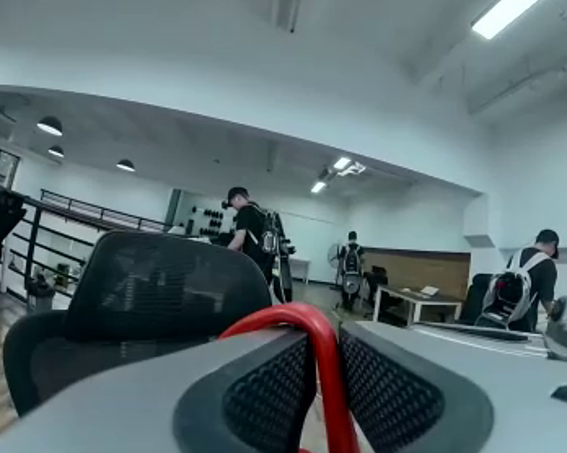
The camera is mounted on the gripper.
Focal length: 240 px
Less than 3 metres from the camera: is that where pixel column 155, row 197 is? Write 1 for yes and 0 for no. 0
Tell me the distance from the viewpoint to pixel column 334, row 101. 2.25 metres
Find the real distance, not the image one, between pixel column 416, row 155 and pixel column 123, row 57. 3.32 metres
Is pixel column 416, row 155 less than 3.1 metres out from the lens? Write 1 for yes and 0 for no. 1
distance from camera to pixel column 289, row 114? 2.20 metres
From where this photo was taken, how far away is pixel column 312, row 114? 2.22 metres
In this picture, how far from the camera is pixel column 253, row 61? 2.20 metres
